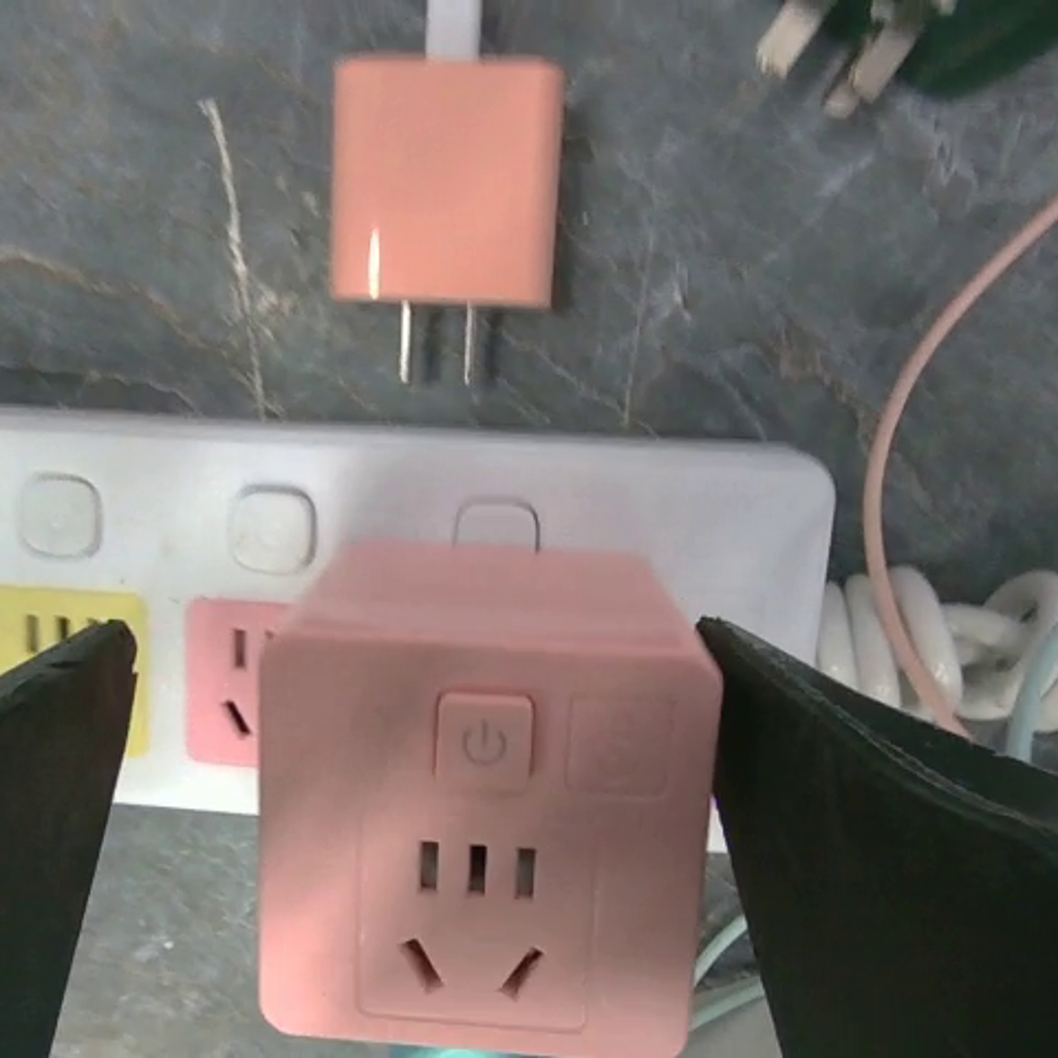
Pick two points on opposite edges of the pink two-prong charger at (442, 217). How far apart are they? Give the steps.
Real span ~ 4.0 cm
Edge pixels: (334, 215), (556, 221)
Span in the image = sqrt((556 - 334)**2 + (221 - 215)**2) = 222 px
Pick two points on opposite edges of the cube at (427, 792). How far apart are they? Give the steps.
Real span ~ 5.6 cm
Edge pixels: (258, 779), (708, 815)
Span in the image = sqrt((708 - 258)**2 + (815 - 779)**2) = 451 px
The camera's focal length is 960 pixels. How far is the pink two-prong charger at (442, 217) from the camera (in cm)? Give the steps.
Depth = focal length * real span / span in the image = 960 * 4.0 / 222 = 17.3 cm
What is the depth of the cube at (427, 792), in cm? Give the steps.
Depth = focal length * real span / span in the image = 960 * 5.6 / 451 = 11.9 cm
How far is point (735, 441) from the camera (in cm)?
19.9
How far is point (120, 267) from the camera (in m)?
0.203
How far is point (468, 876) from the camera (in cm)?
12.0
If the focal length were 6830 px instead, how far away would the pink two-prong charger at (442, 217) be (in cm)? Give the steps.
Depth = focal length * real span / span in the image = 6830 * 4.0 / 222 = 123.1 cm
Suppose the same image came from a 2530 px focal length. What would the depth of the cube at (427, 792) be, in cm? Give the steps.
Depth = focal length * real span / span in the image = 2530 * 5.6 / 451 = 31.4 cm
